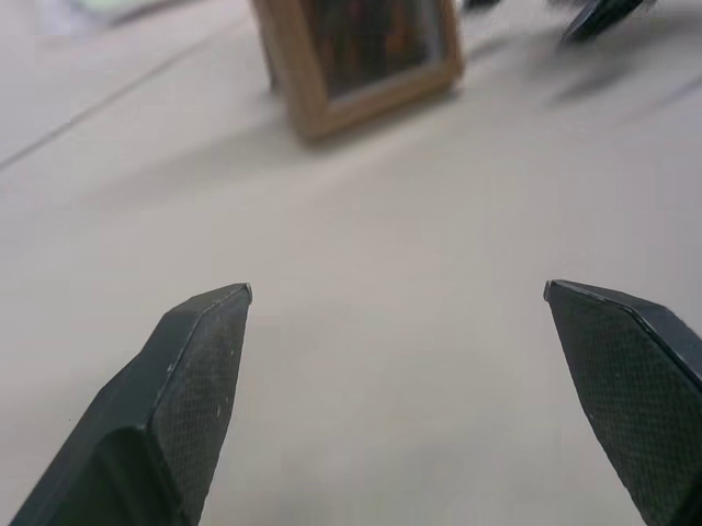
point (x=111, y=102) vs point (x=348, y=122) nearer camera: point (x=348, y=122)
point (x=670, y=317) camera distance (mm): 71
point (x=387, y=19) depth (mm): 227
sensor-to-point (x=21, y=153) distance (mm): 265
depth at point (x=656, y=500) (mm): 66
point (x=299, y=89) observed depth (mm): 221
